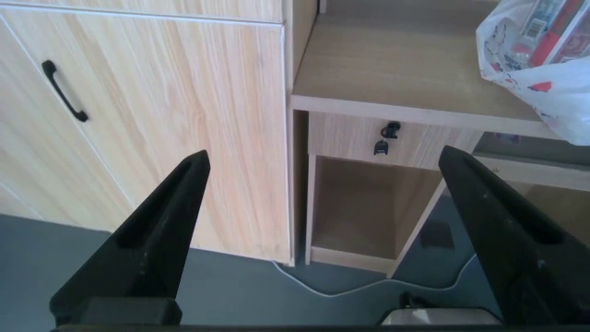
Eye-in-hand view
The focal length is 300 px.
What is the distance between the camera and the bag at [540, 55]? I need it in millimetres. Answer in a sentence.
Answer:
The bag at [540, 55] sits about 455mm away.
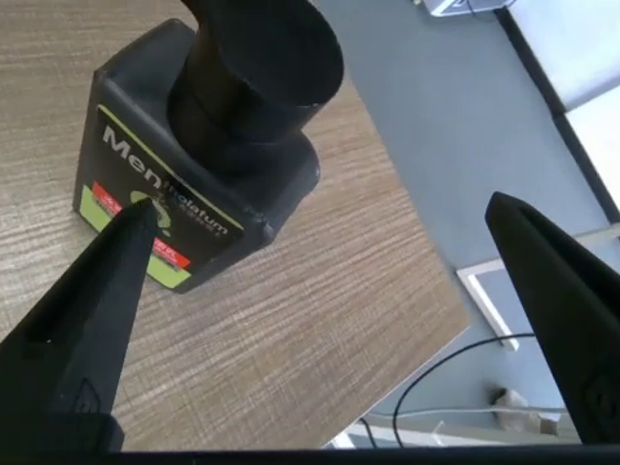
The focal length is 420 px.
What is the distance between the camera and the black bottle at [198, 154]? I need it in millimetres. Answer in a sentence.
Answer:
The black bottle at [198, 154] sits about 105mm away.
